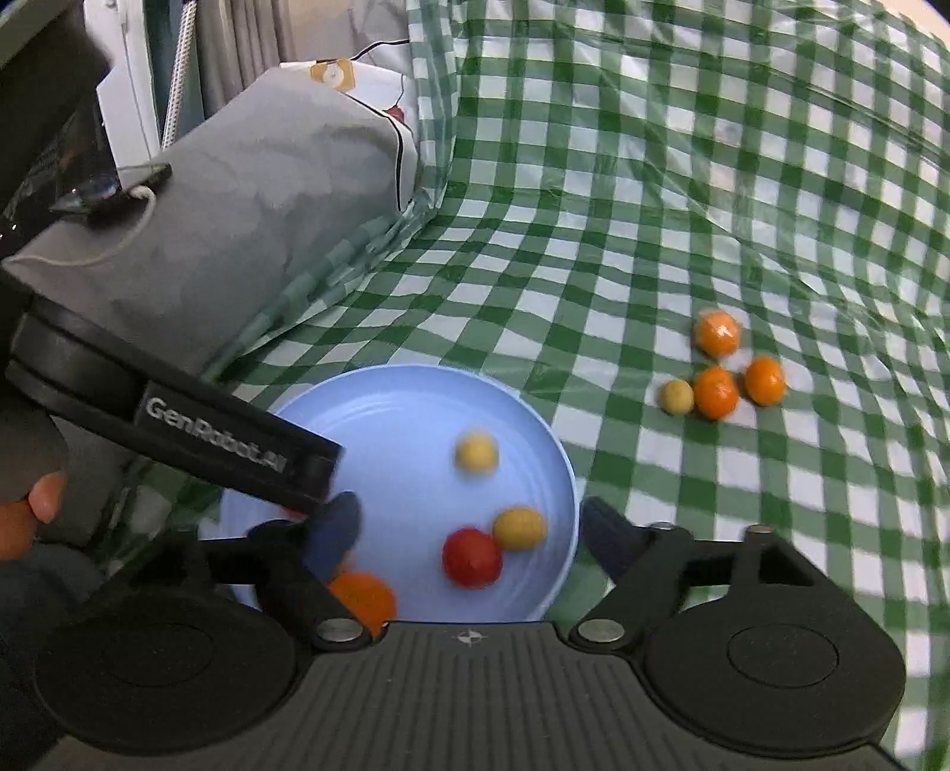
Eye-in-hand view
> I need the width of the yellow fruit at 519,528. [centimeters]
2.8 centimeters
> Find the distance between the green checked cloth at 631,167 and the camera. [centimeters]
44.9 centimeters
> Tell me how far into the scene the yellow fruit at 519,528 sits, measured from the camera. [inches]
8.6 inches
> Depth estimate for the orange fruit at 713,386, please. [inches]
11.1 inches
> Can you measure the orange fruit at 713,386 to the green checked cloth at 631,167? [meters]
0.312 meters
